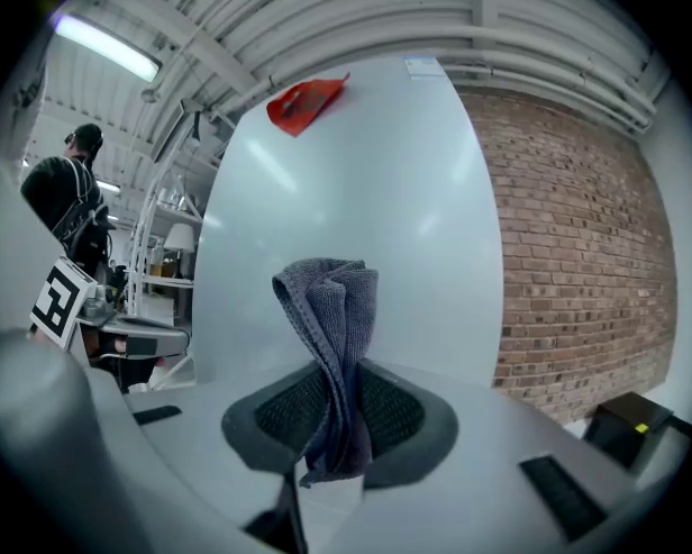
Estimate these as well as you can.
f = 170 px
depth of the cloth located at (331, 334): 10 cm
less depth (the fridge located at (356, 210) vs the spot at pixel (464, 311)): the spot at pixel (464, 311)
the fridge located at (356, 210) to the cloth located at (331, 334) dist: 10 cm
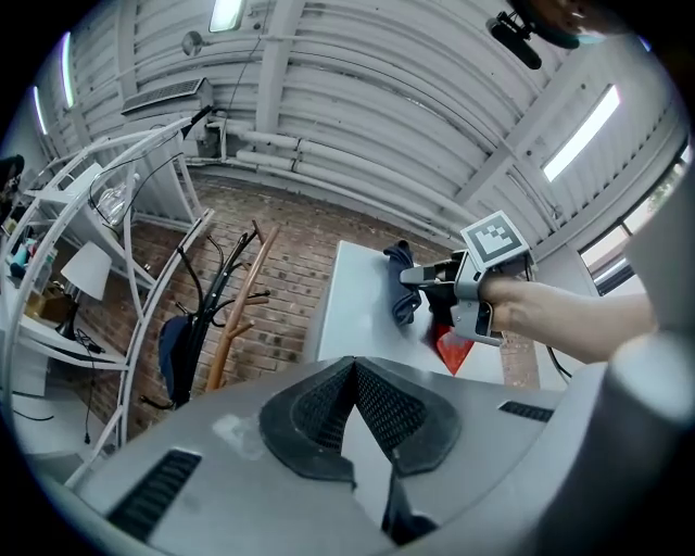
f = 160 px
depth of the spot at pixel (237, 320): 39 cm
less depth (the spot at pixel (441, 250) vs the spot at pixel (300, 249)): the spot at pixel (300, 249)
the spot at pixel (424, 252) to the spot at pixel (237, 320) dist: 149 cm
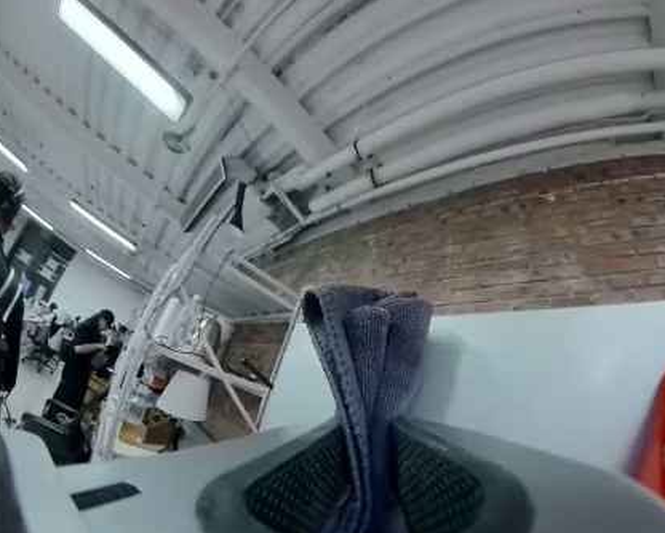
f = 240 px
depth of the spot at pixel (203, 178): 218 cm
less depth (the spot at pixel (592, 232) vs the spot at pixel (465, 109)): the spot at pixel (592, 232)
the spot at pixel (461, 119) to the spot at pixel (465, 109) dist: 25 cm
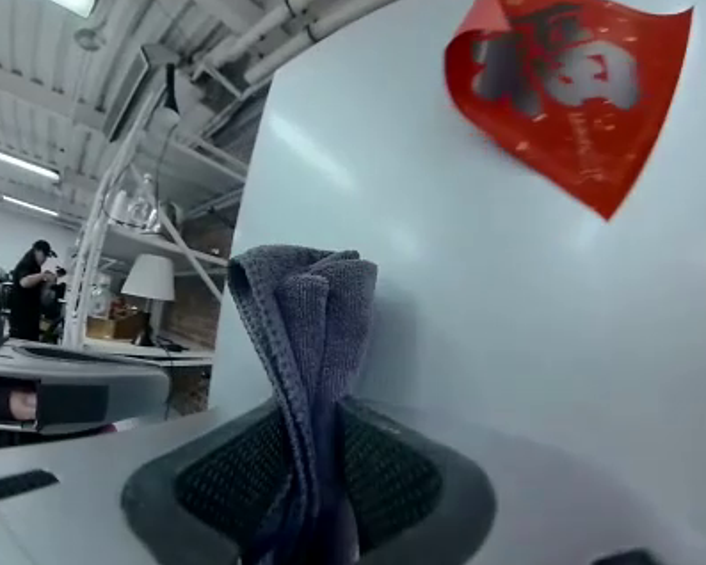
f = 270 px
depth of the bunched blue-grey microfibre cloth located at (303, 324): 10 cm
less depth (the spot at pixel (484, 59) vs the spot at pixel (402, 471)): the spot at pixel (402, 471)
the bunched blue-grey microfibre cloth located at (303, 324) to the spot at pixel (406, 352) dist: 6 cm
